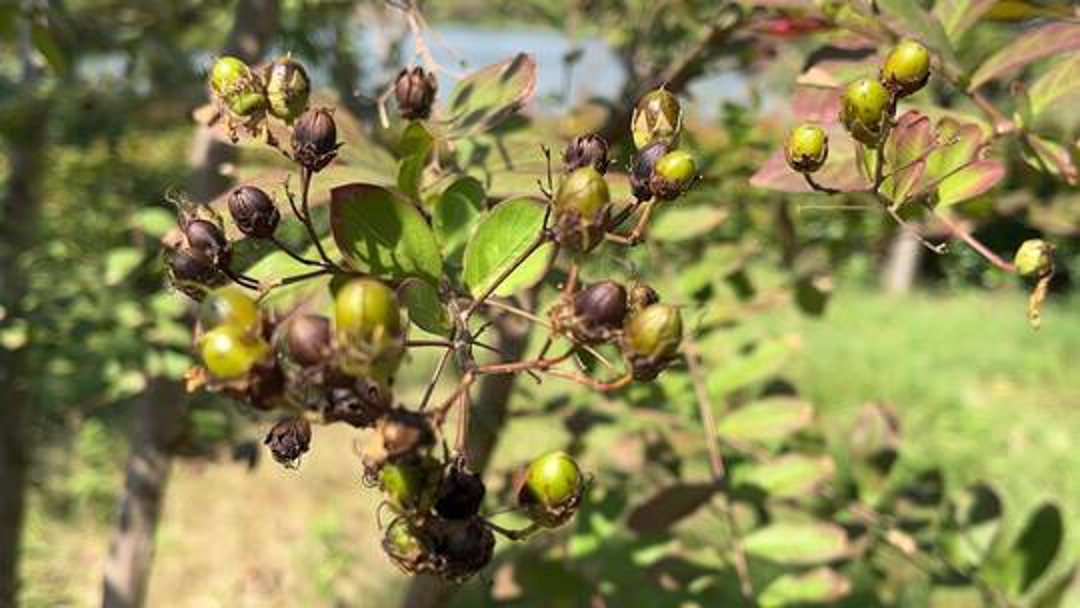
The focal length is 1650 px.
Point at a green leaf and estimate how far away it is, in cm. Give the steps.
Location: (383, 233)
Opposite edges: (331, 195), (441, 275)
Apparent span = √((441 - 331)² + (275 - 195)²) = 136 px
Physical span ≈ 2.2 cm
Distance from the camera = focal length × physical span / apparent span = 1650 × 2.2 / 136 = 26.7 cm
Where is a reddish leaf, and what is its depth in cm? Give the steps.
Location: (669, 507)
Opposite edges: (627, 525), (715, 487)
Apparent span = √((715 - 627)² + (525 - 487)²) = 96 px
Physical span ≈ 2.6 cm
Distance from the camera = focal length × physical span / apparent span = 1650 × 2.6 / 96 = 44.7 cm
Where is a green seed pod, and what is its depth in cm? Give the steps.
Location: (551, 489)
Opposite edges: (541, 525), (561, 453)
Apparent span = √((561 - 541)² + (525 - 453)²) = 75 px
Physical span ≈ 1.1 cm
Distance from the camera = focal length × physical span / apparent span = 1650 × 1.1 / 75 = 24.2 cm
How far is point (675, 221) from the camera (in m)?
0.495
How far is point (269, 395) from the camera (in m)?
0.223
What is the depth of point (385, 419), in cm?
22.8
